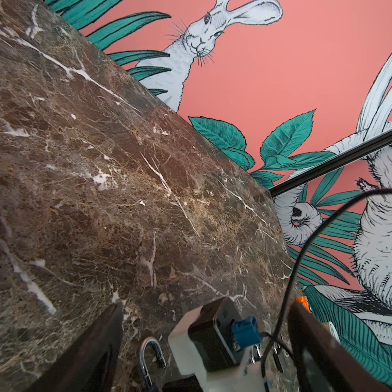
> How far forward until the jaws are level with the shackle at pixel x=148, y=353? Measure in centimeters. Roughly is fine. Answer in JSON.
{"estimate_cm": 8}
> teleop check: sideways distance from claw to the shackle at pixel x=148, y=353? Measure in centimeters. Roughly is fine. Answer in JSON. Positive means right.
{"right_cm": -6}
